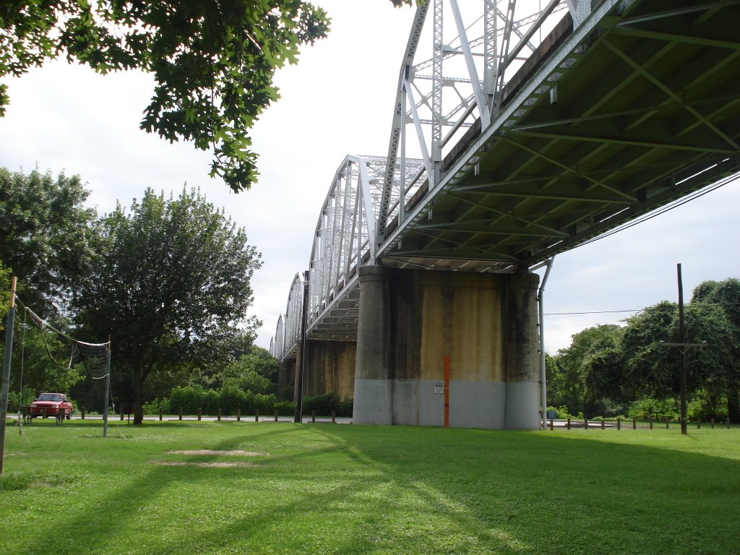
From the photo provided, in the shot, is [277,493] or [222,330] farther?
[222,330]

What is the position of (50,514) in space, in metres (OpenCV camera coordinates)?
(-3.67, 2.72, 7.91)

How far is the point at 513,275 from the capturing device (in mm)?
34781

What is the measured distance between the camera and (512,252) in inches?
1378

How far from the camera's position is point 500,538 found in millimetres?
6969

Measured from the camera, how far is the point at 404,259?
36438 mm

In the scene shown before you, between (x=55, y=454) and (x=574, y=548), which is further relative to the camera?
(x=55, y=454)

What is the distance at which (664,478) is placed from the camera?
12.0 metres

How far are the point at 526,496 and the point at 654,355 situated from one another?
1631 inches

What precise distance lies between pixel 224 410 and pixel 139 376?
65.3 ft

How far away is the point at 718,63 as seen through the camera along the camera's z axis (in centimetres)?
1392

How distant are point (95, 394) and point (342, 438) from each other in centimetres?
6481

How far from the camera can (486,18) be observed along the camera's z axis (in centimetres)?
1838

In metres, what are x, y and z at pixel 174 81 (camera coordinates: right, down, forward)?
(-1.94, -1.94, 6.82)

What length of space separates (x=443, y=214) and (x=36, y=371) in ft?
81.2

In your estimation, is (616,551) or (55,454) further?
(55,454)

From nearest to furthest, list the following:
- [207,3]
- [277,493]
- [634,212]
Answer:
[207,3] → [277,493] → [634,212]

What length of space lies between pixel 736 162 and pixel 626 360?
32.6 metres

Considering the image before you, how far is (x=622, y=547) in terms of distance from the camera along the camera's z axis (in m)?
6.72

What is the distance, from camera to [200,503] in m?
8.50

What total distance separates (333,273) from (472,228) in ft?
84.0

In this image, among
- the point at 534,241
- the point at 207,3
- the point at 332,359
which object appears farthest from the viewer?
the point at 332,359

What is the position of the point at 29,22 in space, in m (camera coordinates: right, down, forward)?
(-3.78, -2.82, 7.63)
